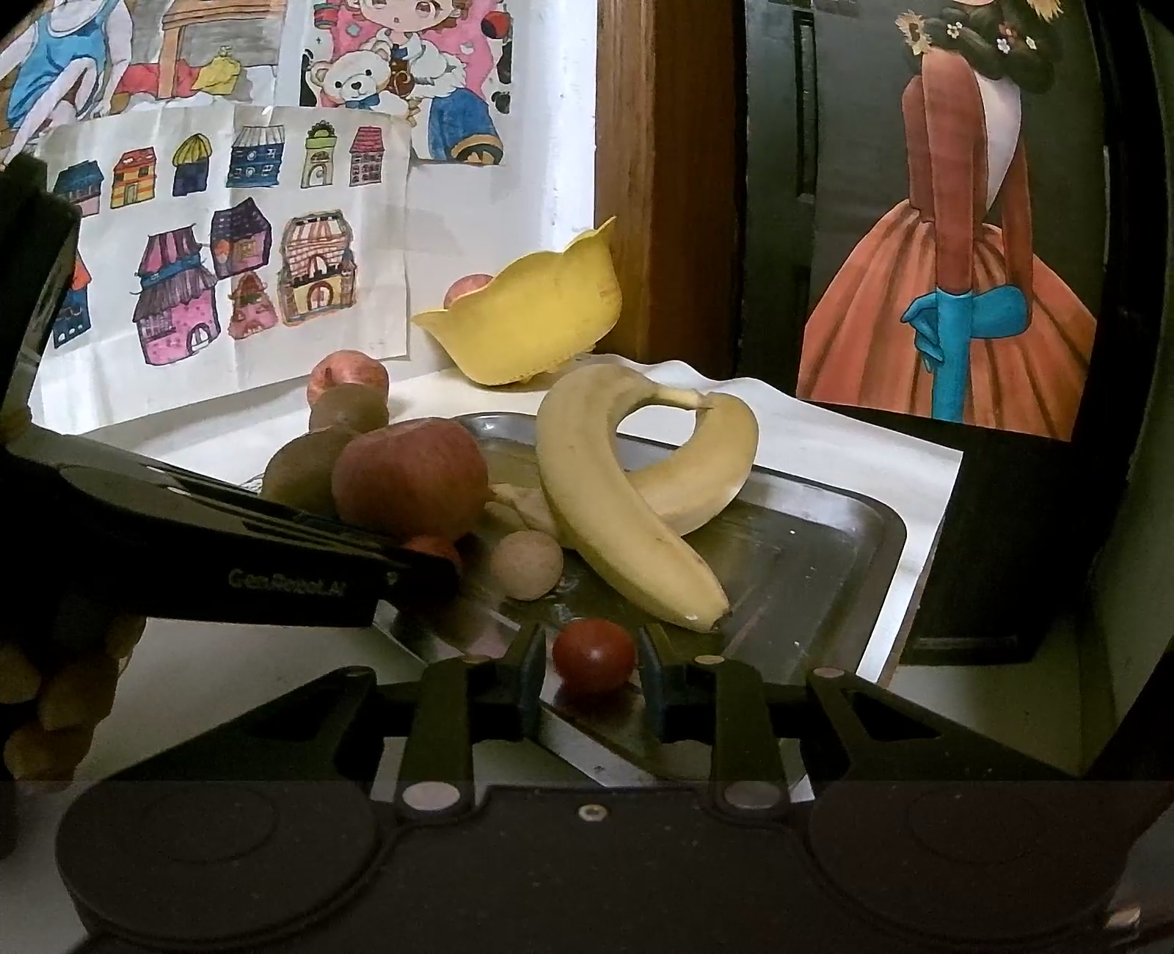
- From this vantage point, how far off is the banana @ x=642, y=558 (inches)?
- It's about 7.3 inches away.
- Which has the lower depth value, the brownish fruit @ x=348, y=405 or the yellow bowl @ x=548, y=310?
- The brownish fruit, by the look of it.
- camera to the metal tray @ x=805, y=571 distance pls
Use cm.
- The camera is 22.3 centimetres from the metal tray @ x=805, y=571.
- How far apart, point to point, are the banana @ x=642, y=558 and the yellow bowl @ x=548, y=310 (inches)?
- About 11.8 inches apart.
